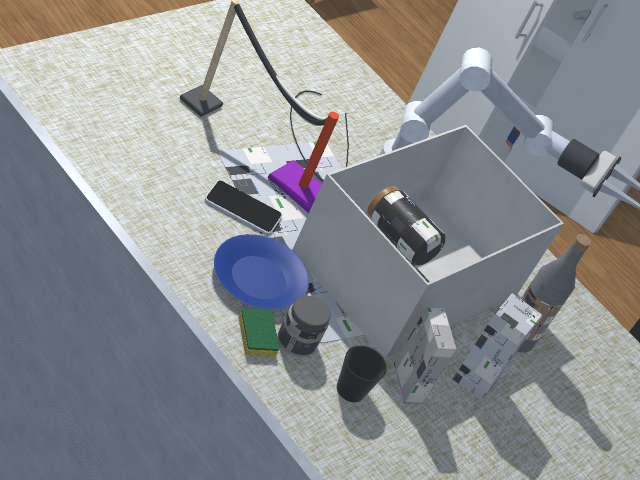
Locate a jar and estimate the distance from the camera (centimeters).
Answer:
[406, 225], 251.4 centimeters

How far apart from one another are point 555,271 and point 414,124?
19.51 inches

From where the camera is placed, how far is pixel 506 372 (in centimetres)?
260.7

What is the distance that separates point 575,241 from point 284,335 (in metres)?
0.576

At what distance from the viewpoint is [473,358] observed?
2490 millimetres

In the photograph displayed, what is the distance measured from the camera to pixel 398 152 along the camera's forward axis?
8.587ft

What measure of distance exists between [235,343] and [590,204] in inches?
82.57

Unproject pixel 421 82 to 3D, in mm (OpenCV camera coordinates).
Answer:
(335, -519, 4336)

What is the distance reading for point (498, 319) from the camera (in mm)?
2410

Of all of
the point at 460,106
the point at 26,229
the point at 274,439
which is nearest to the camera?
the point at 274,439

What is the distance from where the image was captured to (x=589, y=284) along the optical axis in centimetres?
411.0

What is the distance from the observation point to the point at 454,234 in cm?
283.1

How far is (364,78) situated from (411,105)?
291mm

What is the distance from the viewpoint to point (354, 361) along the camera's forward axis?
2.434 meters

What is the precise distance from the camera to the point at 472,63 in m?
2.705

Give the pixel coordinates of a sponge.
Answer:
(258, 333)

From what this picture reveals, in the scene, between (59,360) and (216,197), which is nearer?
(59,360)

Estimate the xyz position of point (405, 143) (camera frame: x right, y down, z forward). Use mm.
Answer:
(187, -211, 2872)

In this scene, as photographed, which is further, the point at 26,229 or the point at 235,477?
the point at 26,229
